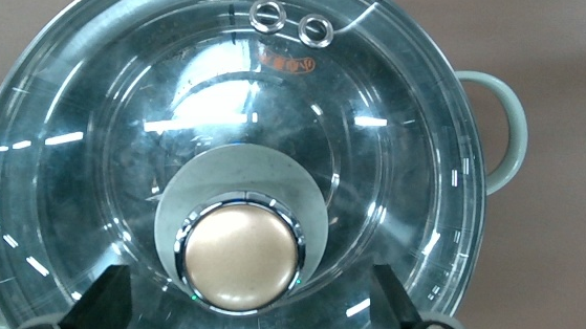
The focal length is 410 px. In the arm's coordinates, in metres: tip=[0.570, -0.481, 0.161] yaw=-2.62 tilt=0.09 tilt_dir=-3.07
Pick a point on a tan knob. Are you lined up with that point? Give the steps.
Tan knob: pixel (242, 255)
Spot straight below the gripper: (251, 273)
Error right in the image ~ -0.003 m
Error up in the image ~ 0.020 m
Image right, in the arm's axes = (cos(yaw), sin(yaw)) = (cos(-2.62), sin(-2.62)) = (-0.867, -0.498)
Image up, in the arm's axes = (-sin(yaw), cos(yaw)) = (0.498, -0.867)
Move = error right * image right + error up * image up = -0.003 * (-0.867, -0.498) + 0.020 * (0.498, -0.867) = (0.013, -0.016) m
New position = tip + move = (0.570, -0.481) + (0.013, -0.016) = (0.583, -0.497) m
Distance to move = sqrt(0.013**2 + (-0.016)**2) = 0.021 m
Lined up (within 0.02 m)? 0.021 >= 0.02, so no
